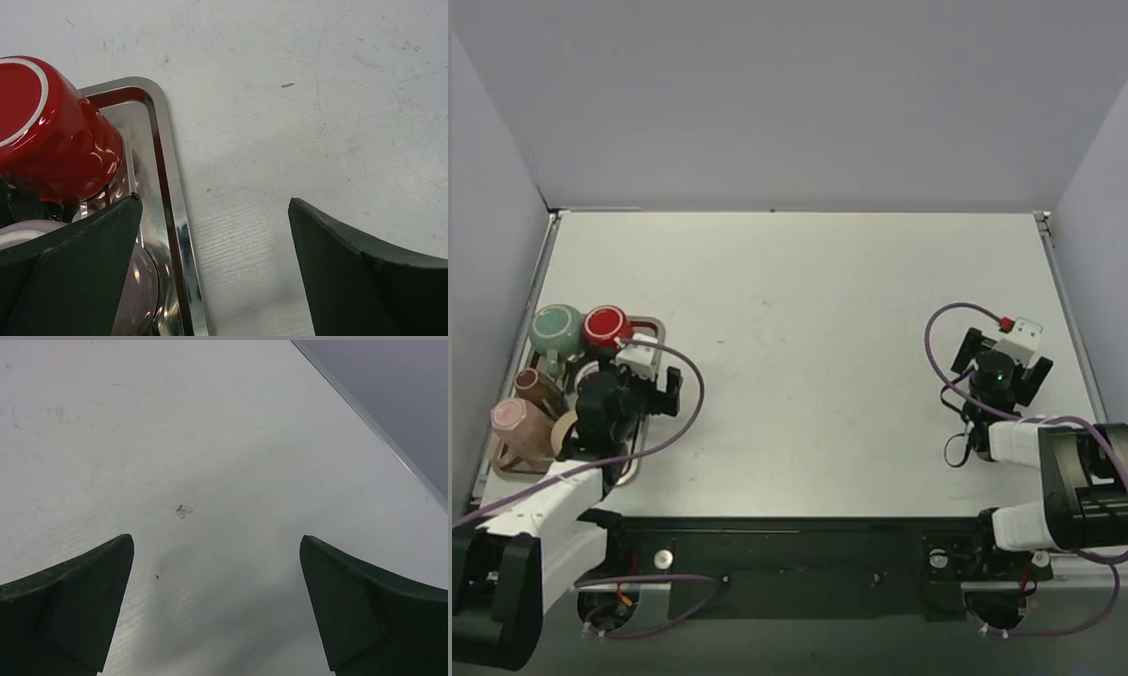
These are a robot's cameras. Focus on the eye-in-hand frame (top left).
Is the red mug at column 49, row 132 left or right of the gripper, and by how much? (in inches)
left by 4.0 in
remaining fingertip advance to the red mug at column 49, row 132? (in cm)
4.2 cm
